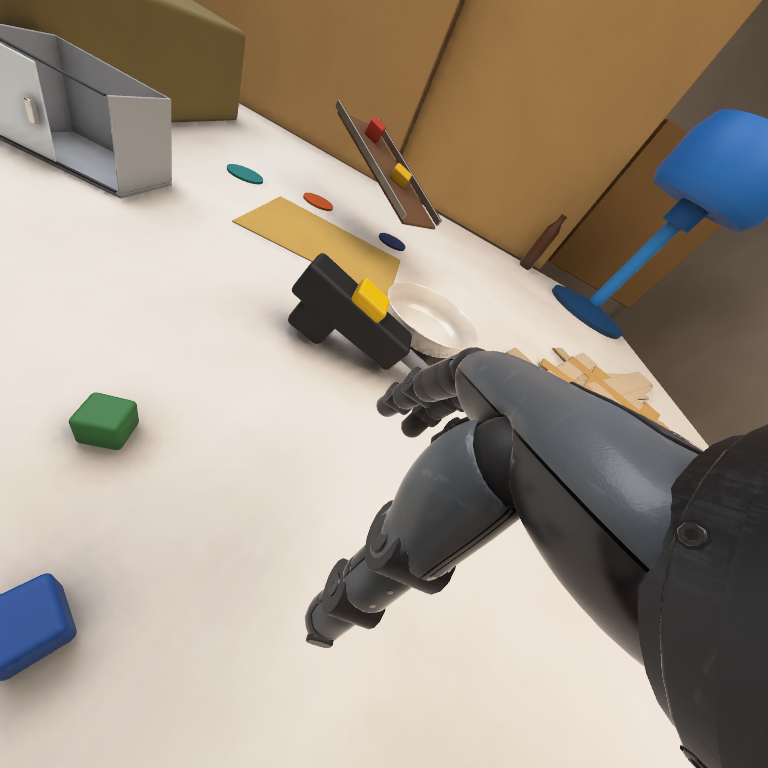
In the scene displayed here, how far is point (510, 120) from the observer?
1214 millimetres

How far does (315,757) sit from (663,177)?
1571 millimetres

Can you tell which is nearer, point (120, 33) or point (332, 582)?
point (332, 582)

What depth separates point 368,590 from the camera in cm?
10.6

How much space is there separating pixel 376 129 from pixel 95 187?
0.572m

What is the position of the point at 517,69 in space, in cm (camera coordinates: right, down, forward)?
(47.4, -111.6, 112.5)

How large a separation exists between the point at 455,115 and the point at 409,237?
630mm

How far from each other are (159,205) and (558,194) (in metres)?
1.463

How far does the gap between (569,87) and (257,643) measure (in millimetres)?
1718

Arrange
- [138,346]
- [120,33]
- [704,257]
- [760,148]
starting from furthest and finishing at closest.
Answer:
[704,257], [760,148], [120,33], [138,346]

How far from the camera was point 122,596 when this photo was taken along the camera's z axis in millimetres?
220

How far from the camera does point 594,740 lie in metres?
0.286

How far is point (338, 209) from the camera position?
91.9cm

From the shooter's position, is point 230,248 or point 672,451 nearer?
point 672,451

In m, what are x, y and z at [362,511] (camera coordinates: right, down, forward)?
(-0.023, 0.135, 0.337)

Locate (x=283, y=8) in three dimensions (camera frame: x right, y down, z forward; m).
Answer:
(-0.333, -1.246, 1.052)

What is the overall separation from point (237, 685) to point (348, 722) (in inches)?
3.29

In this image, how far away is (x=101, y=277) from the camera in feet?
1.296

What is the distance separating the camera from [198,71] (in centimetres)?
82.0

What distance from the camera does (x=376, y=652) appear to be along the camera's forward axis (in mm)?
261

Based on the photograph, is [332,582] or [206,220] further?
[206,220]

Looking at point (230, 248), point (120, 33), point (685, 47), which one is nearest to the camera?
point (230, 248)

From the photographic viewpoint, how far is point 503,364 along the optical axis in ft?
0.346
